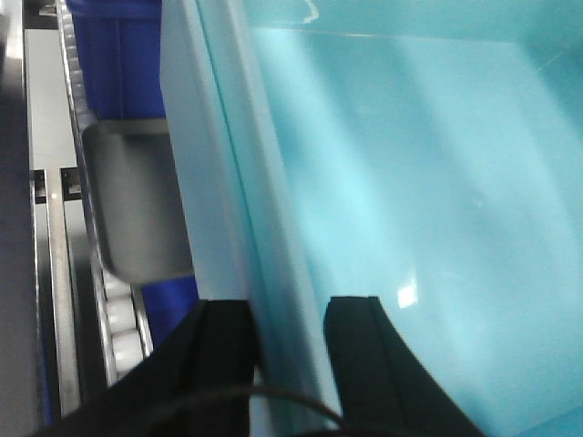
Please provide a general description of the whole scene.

The view looks down past dark gripper fingers toward a large, smooth container with a pale, glossy interior. To the left are a grey container and a dark blue one, alongside metal rails and a row of small white cylindrical pieces.

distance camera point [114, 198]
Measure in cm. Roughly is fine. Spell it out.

Forty-nine centimetres.

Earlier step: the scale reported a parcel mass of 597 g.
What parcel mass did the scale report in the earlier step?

The scale reported a parcel mass of 597 g.

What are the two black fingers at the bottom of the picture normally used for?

They are normally used for grasping and holding objects.

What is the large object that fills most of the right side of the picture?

It is a light blue plastic bin.

